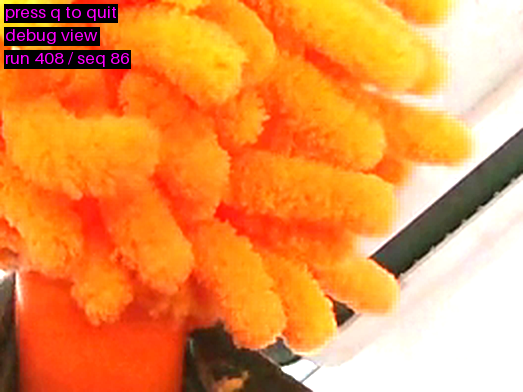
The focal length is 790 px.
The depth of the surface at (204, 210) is 96 millimeters.
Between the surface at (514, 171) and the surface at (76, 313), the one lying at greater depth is the surface at (514, 171).
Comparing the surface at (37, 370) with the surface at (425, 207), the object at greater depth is the surface at (425, 207).
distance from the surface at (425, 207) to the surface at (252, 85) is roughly 118 millimeters
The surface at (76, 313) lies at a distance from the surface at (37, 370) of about 11 millimeters.
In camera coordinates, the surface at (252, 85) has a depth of 91 millimeters.
